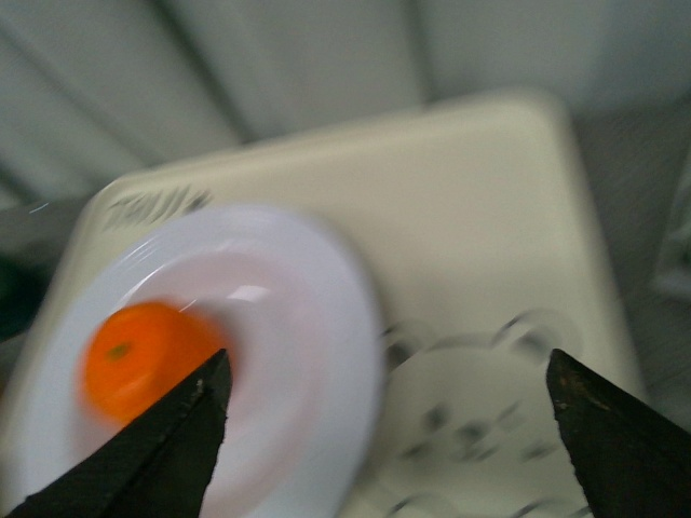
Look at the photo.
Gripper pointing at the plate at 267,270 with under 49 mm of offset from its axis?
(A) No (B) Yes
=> A
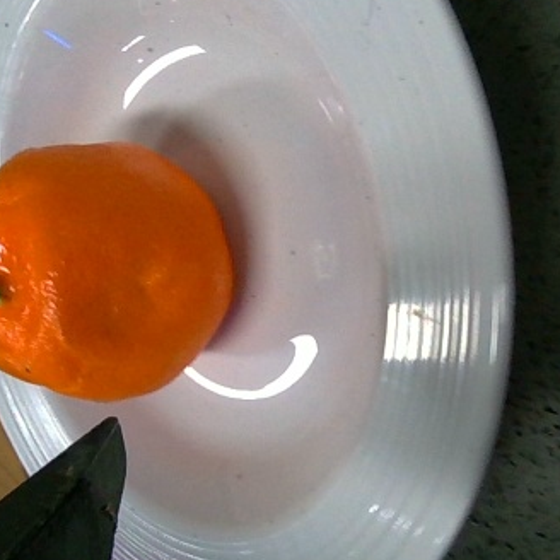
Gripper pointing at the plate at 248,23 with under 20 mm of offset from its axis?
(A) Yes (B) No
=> B
